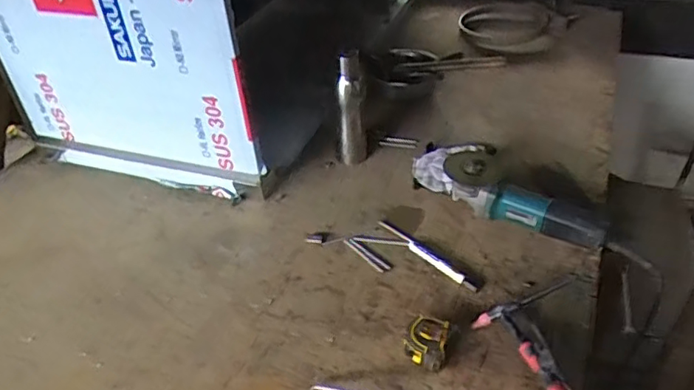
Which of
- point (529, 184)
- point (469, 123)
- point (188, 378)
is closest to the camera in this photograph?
point (188, 378)

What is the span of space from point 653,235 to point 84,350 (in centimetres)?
109.9

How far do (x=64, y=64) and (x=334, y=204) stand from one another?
574 millimetres

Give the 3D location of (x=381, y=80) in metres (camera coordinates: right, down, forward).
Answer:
(0.079, -0.263, 1.290)

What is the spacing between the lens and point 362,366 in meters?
0.791

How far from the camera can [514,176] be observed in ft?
3.374

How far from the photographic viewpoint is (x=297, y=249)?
98.5 cm

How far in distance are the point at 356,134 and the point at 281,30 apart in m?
0.589

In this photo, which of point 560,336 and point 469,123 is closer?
point 560,336

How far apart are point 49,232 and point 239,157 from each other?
0.379 m

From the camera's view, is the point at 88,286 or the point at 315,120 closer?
the point at 88,286

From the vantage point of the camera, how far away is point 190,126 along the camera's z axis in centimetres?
103.0

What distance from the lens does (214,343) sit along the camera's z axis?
2.690 ft

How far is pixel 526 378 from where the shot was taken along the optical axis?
2.524ft

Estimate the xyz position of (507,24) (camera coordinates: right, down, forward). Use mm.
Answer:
(528, -559, 1843)

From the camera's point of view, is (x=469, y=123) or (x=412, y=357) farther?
(x=469, y=123)

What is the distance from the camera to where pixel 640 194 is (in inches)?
47.80

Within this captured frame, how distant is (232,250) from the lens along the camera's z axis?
0.985 meters

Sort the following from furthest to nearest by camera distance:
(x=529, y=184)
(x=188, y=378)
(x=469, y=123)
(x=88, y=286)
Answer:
1. (x=469, y=123)
2. (x=529, y=184)
3. (x=88, y=286)
4. (x=188, y=378)

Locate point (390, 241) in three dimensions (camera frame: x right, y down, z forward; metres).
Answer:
(0.076, 0.081, 0.989)

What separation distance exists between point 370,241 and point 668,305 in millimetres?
593

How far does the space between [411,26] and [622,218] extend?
2.876ft

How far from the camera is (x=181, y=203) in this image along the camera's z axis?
1073mm
